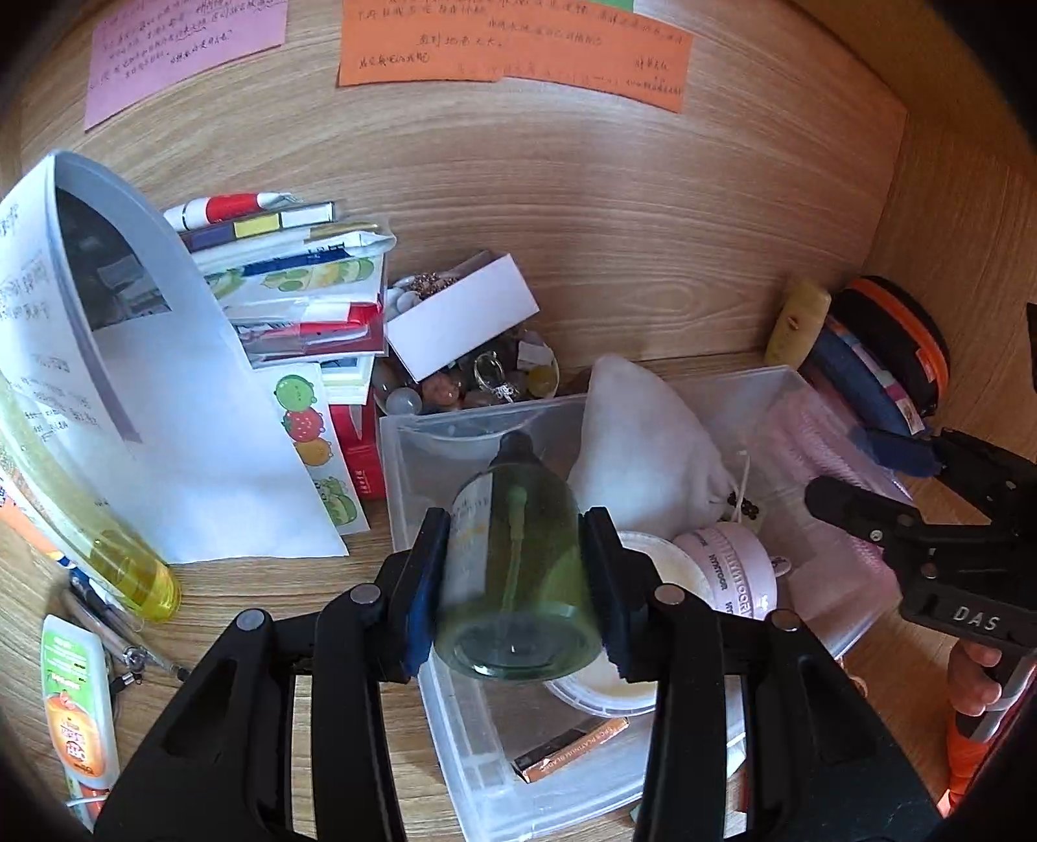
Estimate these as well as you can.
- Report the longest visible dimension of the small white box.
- 71 millimetres
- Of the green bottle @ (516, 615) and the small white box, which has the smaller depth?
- The green bottle
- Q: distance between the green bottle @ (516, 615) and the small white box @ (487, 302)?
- 145 millimetres
